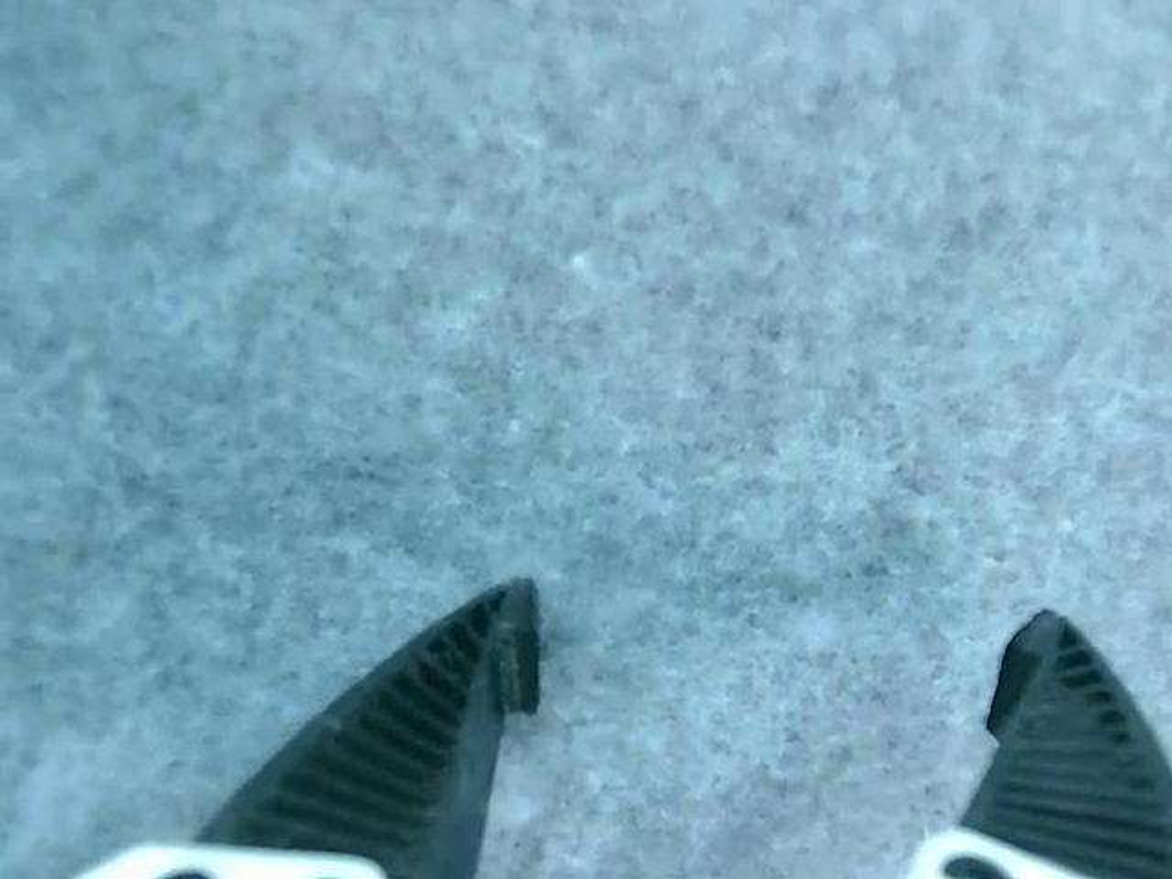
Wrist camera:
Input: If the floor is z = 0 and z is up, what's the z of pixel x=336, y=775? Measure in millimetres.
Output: 34
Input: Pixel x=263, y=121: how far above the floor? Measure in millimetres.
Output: 0
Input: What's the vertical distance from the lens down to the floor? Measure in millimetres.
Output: 118
